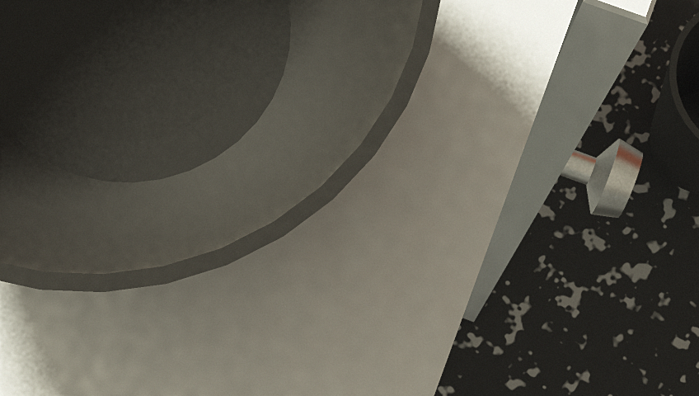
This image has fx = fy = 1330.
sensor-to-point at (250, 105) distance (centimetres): 26
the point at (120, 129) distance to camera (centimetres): 26
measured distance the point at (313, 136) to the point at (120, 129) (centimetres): 4
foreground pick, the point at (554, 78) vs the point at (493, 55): point at (493, 55)
